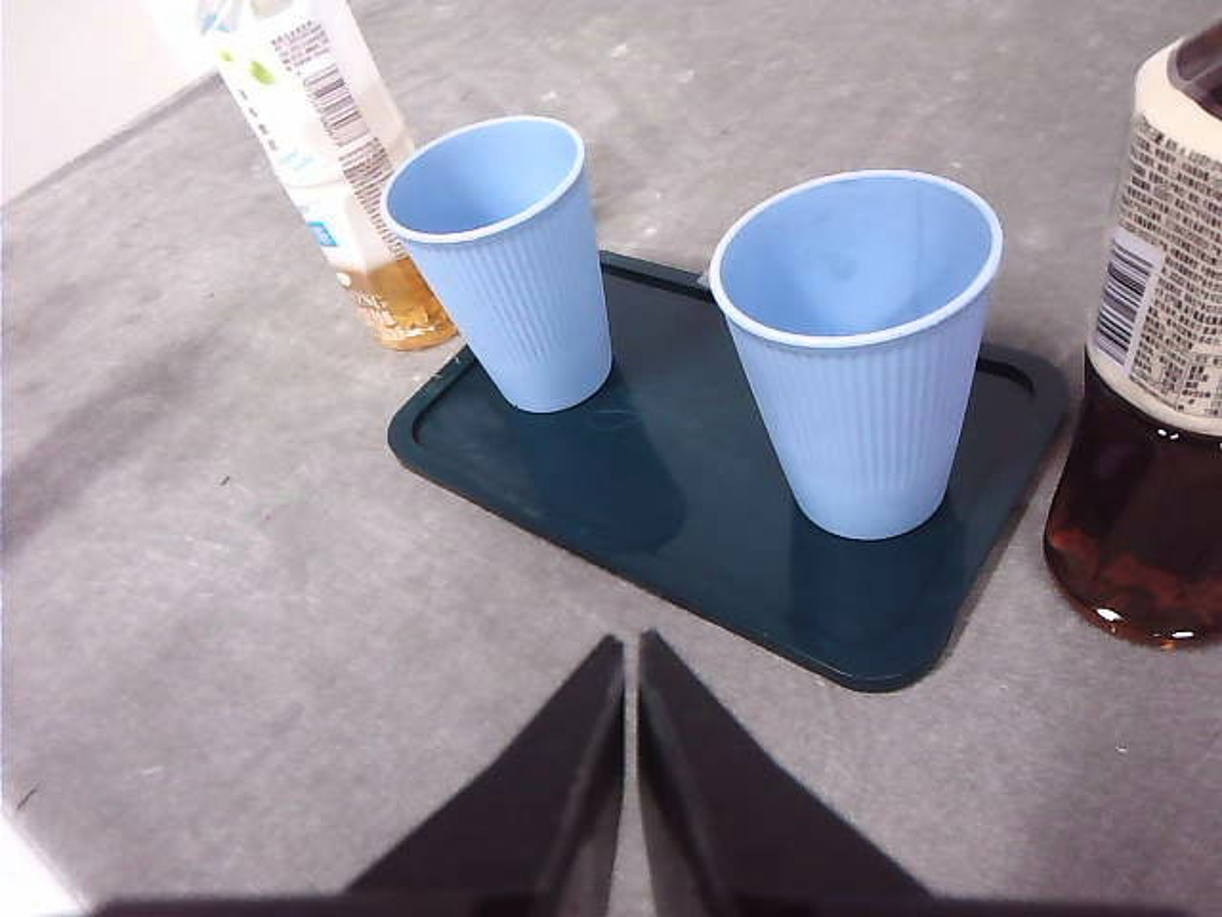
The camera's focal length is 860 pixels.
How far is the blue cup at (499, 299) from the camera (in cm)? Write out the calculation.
True size ≈ 11.9 cm
Endpoints: (476, 125), (513, 404)
Size in the image = √((513 − 476)² + (404 − 125)²) = 281 px
Distance = focal length × true size ÷ size in the image = 860 × 11.9 ÷ 281 = 36.4 cm
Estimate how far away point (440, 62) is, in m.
0.698
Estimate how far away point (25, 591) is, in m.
0.403
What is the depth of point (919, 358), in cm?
23.7
